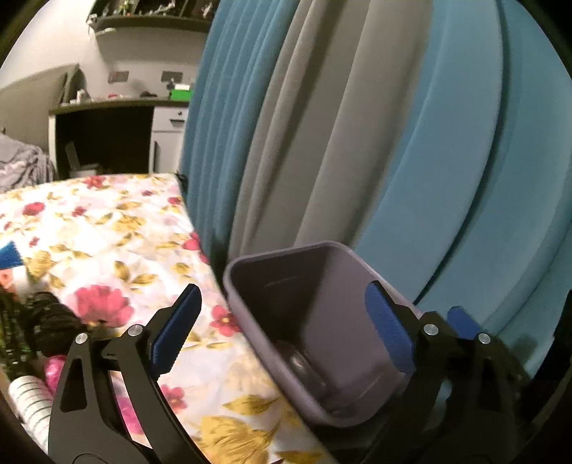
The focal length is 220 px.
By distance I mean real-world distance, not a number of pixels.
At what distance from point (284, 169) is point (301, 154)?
0.150 ft

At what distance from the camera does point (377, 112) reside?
26.9 centimetres

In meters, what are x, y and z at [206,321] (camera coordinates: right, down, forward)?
(-0.087, 0.107, 0.220)

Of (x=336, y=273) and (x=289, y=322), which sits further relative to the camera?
(x=289, y=322)

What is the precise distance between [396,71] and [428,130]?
0.105 meters

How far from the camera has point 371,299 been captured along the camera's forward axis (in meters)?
0.103

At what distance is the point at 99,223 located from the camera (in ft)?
0.915

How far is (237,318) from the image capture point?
22.2 centimetres

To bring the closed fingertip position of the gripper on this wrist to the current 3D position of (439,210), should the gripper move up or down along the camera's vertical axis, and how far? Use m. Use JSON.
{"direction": "up", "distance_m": 0.058}

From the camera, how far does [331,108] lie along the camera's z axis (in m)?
0.325

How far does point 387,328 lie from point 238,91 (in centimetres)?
63.7

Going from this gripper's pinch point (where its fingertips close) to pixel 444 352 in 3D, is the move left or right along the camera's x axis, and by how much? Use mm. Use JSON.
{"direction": "right", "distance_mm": 57}

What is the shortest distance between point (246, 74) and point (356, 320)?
59.6 centimetres

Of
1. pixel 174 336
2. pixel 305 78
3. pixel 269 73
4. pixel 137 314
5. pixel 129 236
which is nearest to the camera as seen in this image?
pixel 174 336

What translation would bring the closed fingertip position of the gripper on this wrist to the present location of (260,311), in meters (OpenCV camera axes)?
(-0.038, 0.109, 0.220)

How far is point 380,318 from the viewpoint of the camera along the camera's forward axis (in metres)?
0.090

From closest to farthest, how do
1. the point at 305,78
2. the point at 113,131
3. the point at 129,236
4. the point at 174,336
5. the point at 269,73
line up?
the point at 174,336 → the point at 129,236 → the point at 305,78 → the point at 269,73 → the point at 113,131

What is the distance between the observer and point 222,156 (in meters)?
0.629

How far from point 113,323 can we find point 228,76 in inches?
28.87

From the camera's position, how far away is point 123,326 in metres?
0.171

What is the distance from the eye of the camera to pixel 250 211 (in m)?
0.468

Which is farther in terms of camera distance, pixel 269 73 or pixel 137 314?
pixel 269 73

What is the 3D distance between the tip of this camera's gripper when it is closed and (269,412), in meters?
0.141

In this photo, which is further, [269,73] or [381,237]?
[269,73]

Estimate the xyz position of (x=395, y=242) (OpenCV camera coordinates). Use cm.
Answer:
(17.1, 2.3, 29.8)

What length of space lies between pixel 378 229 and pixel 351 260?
7.2cm

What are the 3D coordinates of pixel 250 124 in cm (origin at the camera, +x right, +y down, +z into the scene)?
(-7.1, -22.7, 43.9)
